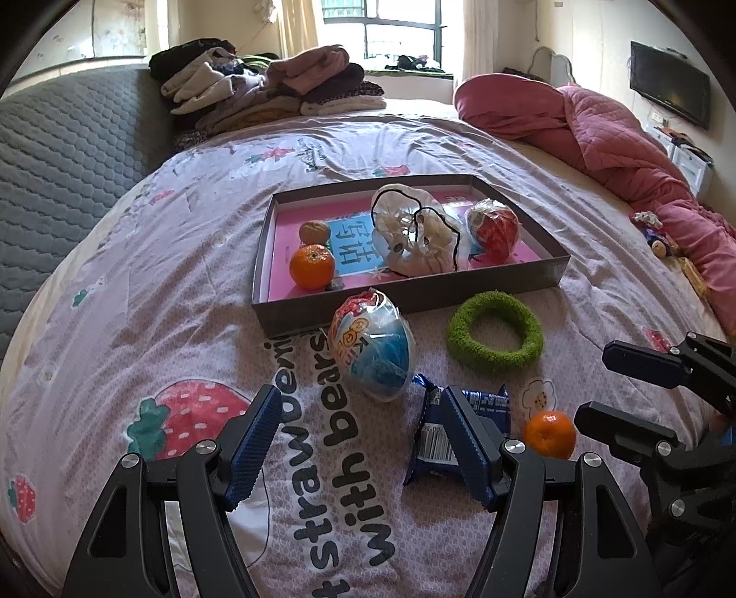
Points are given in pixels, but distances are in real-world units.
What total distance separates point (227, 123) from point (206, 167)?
65.9cm

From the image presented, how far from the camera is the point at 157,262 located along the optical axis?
0.300 metres

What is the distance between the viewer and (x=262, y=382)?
191 mm

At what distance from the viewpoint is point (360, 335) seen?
0.154 metres

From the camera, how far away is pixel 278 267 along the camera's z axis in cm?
28.0

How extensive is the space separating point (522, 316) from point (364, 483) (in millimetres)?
166

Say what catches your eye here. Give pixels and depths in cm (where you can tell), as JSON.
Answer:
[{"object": "walnut", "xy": [315, 231], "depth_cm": 28.5}, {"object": "white bag", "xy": [414, 239], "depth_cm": 24.8}, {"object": "pink quilt", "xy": [598, 134]}, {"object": "blue snack packet", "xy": [437, 442], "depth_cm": 14.1}, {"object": "red wrapped ball", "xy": [494, 228], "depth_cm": 24.6}, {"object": "grey box", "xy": [414, 301], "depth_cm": 22.5}]

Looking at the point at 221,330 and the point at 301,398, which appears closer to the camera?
the point at 301,398

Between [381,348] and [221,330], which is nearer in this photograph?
[381,348]

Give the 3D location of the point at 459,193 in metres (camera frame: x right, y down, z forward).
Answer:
(0.145, -0.185, 0.385)

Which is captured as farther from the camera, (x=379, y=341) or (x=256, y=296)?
(x=256, y=296)

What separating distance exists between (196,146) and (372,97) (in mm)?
791

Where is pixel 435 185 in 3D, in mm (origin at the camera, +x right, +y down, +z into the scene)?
(107, -195, 384)

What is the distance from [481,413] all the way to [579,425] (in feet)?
0.196

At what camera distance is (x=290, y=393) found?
182 millimetres

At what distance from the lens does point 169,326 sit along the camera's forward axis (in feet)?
0.756

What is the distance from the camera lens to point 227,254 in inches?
11.83

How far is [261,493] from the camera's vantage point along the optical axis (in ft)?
0.449
